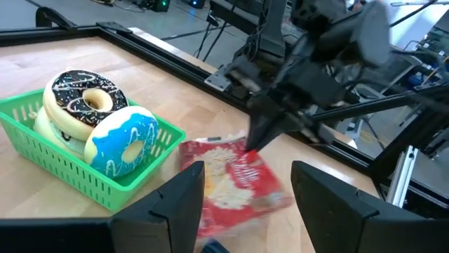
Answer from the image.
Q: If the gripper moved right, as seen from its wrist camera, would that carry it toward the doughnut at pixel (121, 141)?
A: No
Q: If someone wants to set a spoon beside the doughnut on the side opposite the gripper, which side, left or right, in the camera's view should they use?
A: Left
